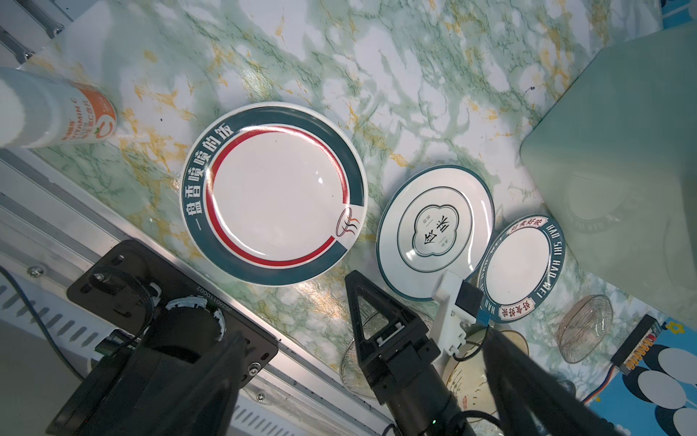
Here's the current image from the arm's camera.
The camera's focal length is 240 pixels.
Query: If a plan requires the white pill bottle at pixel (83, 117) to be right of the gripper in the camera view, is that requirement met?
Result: no
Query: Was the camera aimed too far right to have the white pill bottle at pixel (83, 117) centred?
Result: yes
